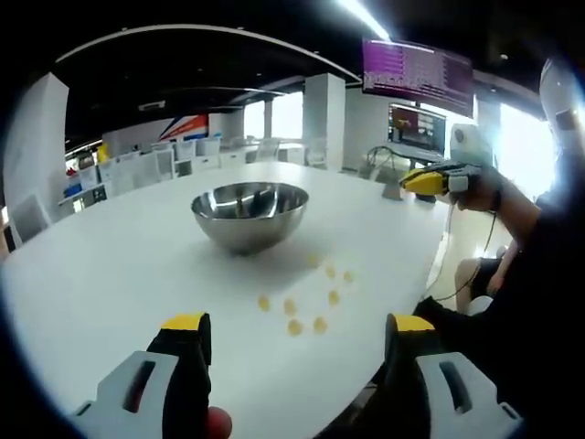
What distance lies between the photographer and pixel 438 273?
1.32 meters

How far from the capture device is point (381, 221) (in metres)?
0.45

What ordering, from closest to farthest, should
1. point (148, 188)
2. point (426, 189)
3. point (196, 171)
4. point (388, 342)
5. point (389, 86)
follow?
point (388, 342) < point (426, 189) < point (389, 86) < point (148, 188) < point (196, 171)

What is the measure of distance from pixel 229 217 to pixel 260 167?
2.732 ft

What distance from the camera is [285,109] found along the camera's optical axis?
5.23 metres

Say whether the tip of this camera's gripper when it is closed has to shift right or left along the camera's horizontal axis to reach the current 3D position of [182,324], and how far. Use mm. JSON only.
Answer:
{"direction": "left", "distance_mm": 60}

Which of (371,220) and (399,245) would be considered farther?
(371,220)

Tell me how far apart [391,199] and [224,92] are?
6.38 metres

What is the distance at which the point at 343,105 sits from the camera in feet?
13.21

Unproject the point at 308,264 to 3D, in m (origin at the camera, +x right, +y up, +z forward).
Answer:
(0.016, -0.065, 0.296)

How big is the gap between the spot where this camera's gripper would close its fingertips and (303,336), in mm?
90

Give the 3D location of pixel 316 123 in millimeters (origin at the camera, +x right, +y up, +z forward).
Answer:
(428, 2318, 4106)

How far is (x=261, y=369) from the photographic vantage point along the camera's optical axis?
0.463 feet

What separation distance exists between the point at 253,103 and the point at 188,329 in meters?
7.16

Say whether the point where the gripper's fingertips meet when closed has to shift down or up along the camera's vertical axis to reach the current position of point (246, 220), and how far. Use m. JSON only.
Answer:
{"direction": "up", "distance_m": 0.053}

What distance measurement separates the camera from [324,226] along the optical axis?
0.42 meters

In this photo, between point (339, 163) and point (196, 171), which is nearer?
point (196, 171)

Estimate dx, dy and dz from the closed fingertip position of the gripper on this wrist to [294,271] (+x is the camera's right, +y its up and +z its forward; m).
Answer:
(-0.003, -0.021, 0.157)

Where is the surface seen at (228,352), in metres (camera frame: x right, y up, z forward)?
(-0.070, -0.131, 0.155)

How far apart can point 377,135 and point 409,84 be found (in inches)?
164.88

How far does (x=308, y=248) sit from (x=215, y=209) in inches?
7.43

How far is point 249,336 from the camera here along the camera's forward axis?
17.7 cm

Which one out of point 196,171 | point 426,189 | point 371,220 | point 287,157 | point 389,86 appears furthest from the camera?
point 287,157

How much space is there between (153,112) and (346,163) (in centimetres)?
689.0

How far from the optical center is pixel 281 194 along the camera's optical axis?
38.4 cm

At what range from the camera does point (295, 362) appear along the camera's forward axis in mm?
151

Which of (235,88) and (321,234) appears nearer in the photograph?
(321,234)
